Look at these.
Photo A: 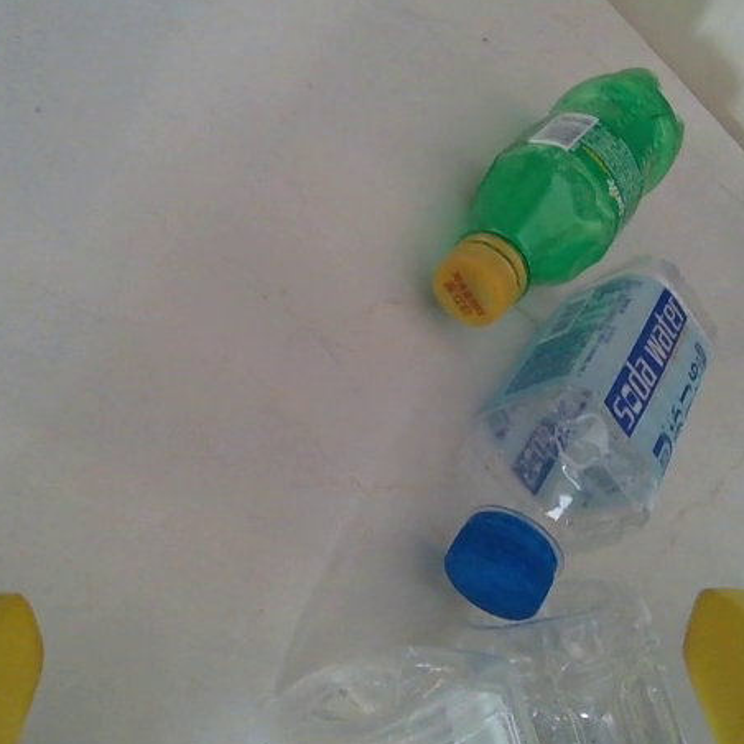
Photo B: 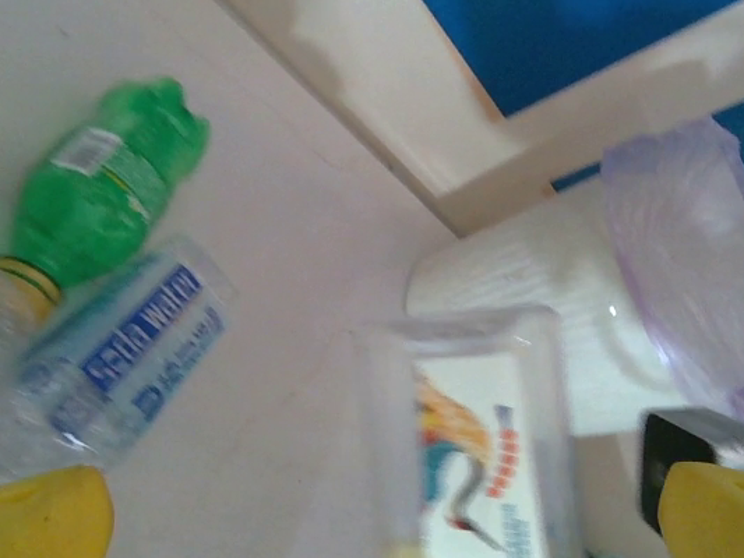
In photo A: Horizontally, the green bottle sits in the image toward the right.
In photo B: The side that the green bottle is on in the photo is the left.
